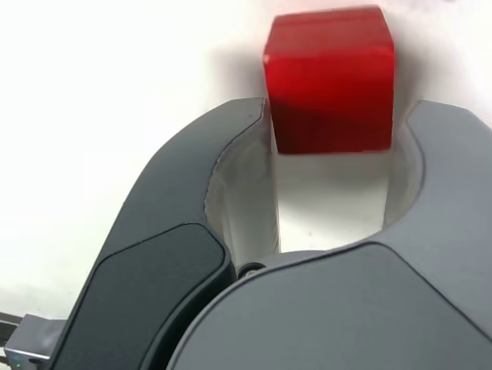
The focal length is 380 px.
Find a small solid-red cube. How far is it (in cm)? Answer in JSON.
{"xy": [333, 88], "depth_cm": 11.8}
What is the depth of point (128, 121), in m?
0.191
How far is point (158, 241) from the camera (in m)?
0.075
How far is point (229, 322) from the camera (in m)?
0.057
